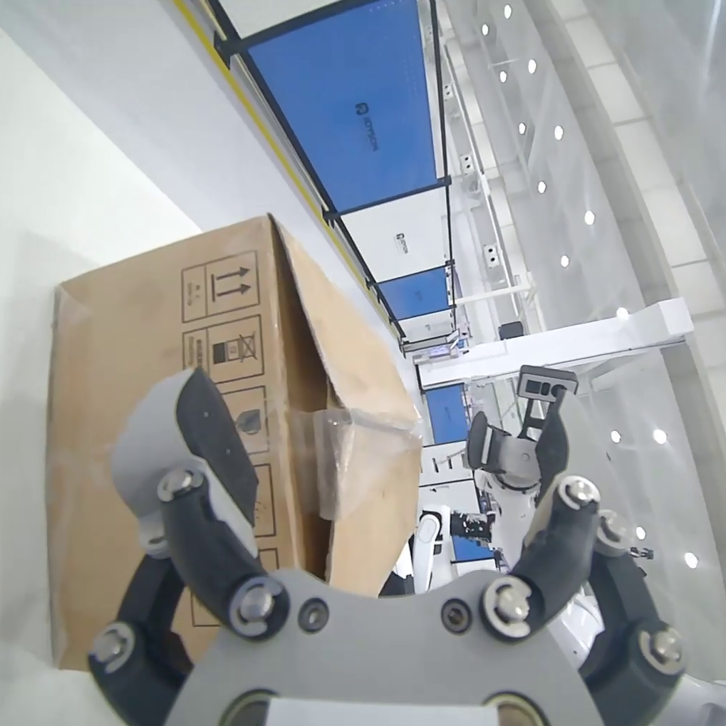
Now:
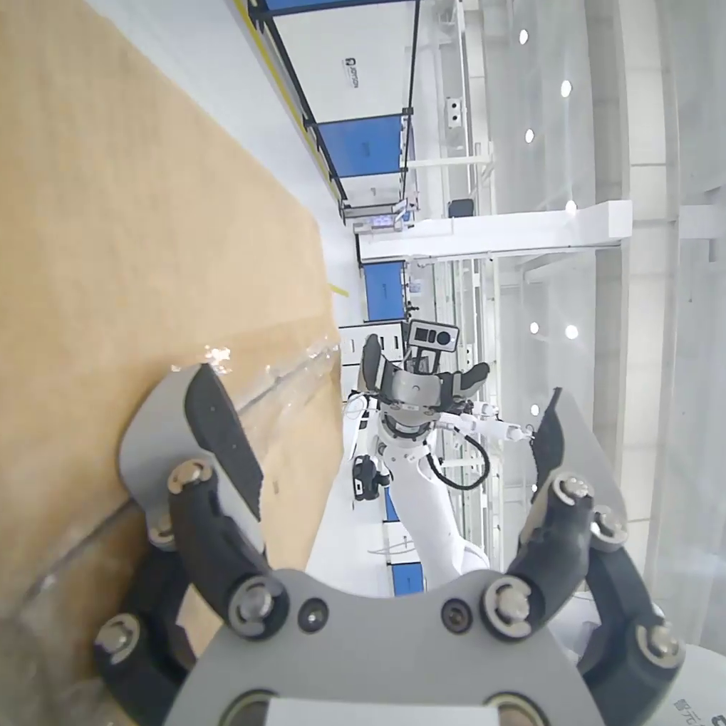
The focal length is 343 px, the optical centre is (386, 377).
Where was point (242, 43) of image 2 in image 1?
[319, 237]
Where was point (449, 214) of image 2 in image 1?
[501, 336]
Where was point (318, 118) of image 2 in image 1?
[378, 279]
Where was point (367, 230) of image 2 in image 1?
[425, 360]
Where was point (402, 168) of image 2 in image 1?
[452, 305]
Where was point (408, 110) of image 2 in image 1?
[450, 261]
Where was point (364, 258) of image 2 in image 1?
[425, 385]
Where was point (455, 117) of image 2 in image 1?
[493, 258]
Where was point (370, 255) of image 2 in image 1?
[430, 381]
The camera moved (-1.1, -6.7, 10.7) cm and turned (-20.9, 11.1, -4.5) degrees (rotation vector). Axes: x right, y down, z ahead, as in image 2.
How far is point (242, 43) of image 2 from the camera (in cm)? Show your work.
Same point in image 1: (319, 237)
Lens distortion: too large to triangulate
Depth ≈ 196.7 cm
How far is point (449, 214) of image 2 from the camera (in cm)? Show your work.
Same point in image 1: (501, 336)
Lens distortion: small
Without the rotation = (501, 336) rotated by (20.9, -11.1, 4.5) degrees = (447, 210)
Disparity in y = 210 - 214 = -4 px, too small to triangulate
Depth ≈ 695.2 cm
